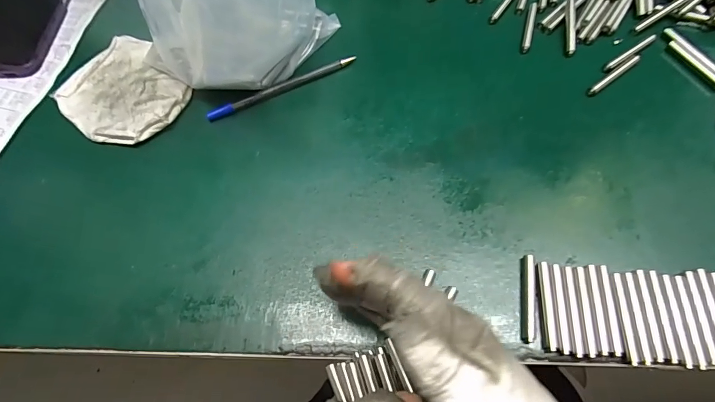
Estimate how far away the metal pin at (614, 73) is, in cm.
34.1
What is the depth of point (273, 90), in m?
0.35
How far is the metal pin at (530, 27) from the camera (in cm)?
37.0
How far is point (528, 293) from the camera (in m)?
0.27
